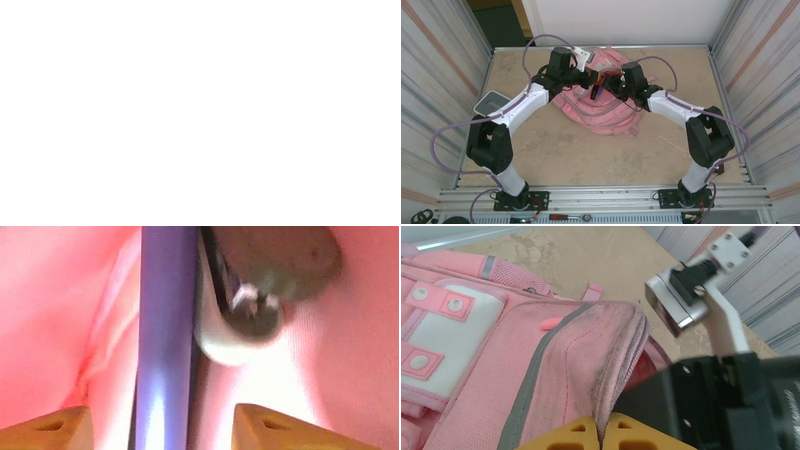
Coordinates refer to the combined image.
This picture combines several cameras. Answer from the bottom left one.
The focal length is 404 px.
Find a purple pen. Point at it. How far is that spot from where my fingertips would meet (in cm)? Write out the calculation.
Where the fingertips would meet: pixel (164, 424), depth ≈ 9.4 cm
Purple pen: pixel (164, 373), depth ≈ 11.4 cm
Ahead = object depth - fingertip depth = 11.4 - 9.4 = 2.0 cm
Right of the fingertips ≈ 0.0 cm
Down from the fingertips ≈ -0.7 cm
Total distance = √(ahead² + right² + down²) = √(2.0² + 0.0² + (-0.7)²) = 2.1 cm
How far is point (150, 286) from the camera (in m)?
0.109
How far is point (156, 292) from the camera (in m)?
0.109
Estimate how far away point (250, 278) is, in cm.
8.7
